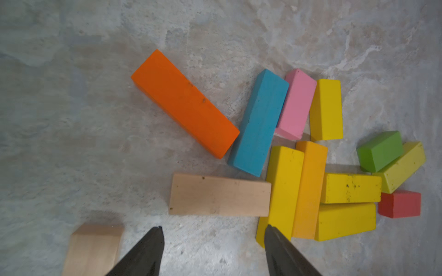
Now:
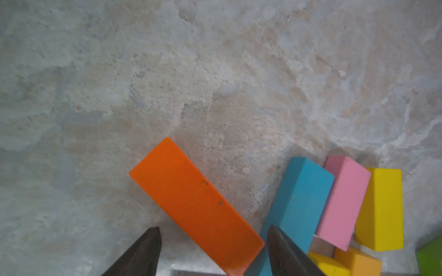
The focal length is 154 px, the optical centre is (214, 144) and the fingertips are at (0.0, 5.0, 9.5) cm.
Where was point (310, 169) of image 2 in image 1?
[269, 77]
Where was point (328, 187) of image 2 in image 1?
[284, 92]
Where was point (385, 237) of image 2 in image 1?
[329, 129]
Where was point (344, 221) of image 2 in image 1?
[298, 116]
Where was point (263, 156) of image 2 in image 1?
[235, 74]
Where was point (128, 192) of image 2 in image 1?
[130, 100]
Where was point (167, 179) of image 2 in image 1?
[161, 81]
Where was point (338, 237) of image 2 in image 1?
[293, 128]
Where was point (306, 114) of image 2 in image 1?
[266, 41]
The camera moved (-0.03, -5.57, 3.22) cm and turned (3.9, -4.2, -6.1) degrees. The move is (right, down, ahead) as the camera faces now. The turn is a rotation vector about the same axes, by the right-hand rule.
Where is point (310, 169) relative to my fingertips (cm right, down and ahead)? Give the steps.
Match in image 1: (269, 77)
Lens distortion: small, but non-square pixels can throw off triangulation
Depth: about 10.6 cm
Right of the camera = (x - centre x) * depth / focal length = (310 - 214) * 10.6 / 154 = 6.6 cm
Down from the camera = (y - centre y) * depth / focal length = (169 - 144) * 10.6 / 154 = 1.7 cm
Offset = (right, down, depth) - fingertips = (6.6, 1.7, 10.6) - (0.0, 5.0, 9.5) = (6.6, -3.3, 1.1) cm
Is that point where the fingertips would close? no
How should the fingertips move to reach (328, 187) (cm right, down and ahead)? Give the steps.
Match in image 1: (284, 92)
Lens distortion: small, but non-square pixels can throw off triangulation
Depth: about 10.9 cm
Right of the camera: about 8.0 cm
Down from the camera: about 2.8 cm
Offset = (right, down, depth) - fingertips = (8.0, 2.8, 10.9) - (0.0, 5.0, 9.5) = (8.0, -2.2, 1.4) cm
Is that point where the fingertips would close? no
